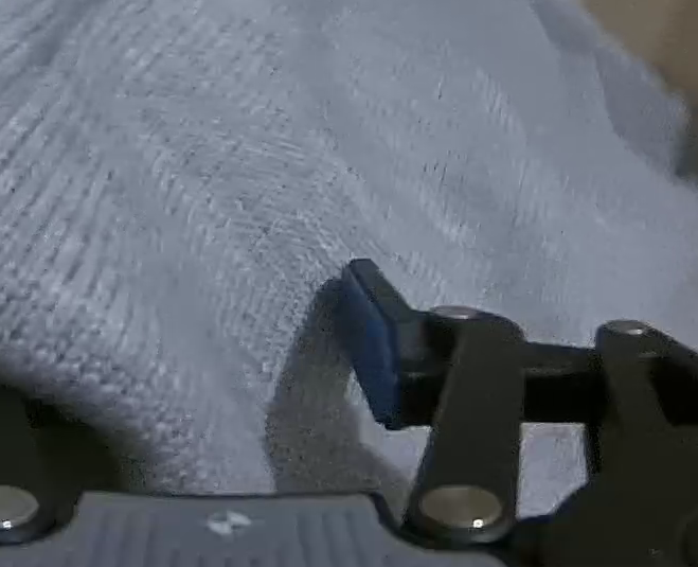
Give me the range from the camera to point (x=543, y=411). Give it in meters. 0.104 m
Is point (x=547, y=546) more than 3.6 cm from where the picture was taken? Yes
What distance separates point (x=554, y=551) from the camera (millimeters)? 63 mm
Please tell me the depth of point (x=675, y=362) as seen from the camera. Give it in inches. 3.9 in
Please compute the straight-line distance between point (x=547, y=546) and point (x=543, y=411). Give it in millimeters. 42 mm
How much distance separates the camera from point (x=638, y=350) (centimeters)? 10.2 cm
